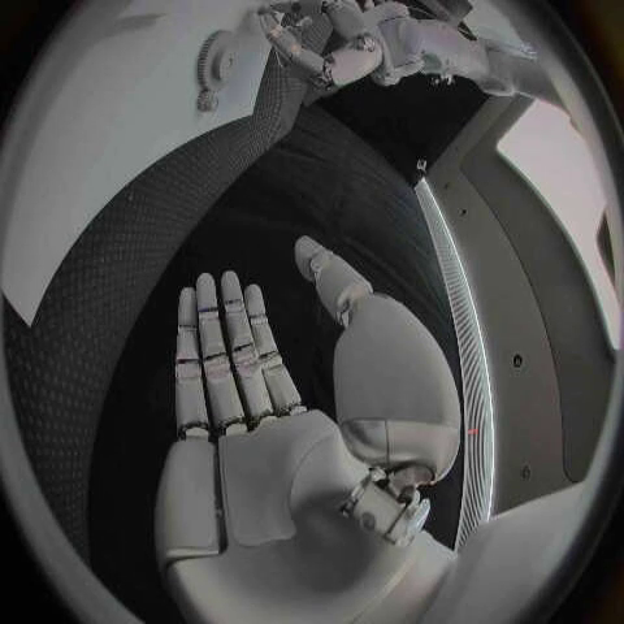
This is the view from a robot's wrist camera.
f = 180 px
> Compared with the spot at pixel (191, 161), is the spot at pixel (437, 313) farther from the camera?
yes
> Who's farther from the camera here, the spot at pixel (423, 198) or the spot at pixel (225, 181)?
the spot at pixel (423, 198)
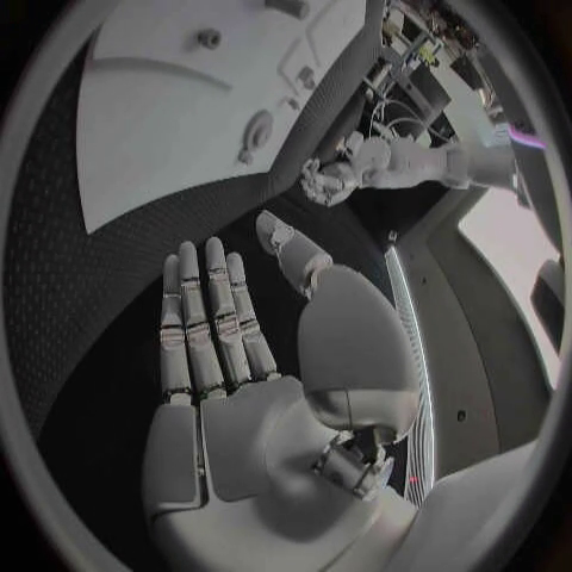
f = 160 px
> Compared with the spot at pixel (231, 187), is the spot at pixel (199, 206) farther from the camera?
no
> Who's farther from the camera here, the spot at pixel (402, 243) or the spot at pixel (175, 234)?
the spot at pixel (402, 243)
